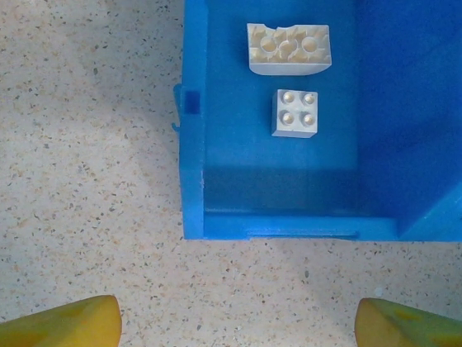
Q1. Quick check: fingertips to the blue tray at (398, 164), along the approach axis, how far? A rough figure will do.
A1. around 14 centimeters

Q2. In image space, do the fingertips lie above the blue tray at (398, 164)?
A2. no

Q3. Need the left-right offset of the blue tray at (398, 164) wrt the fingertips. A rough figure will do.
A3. 11 centimeters right

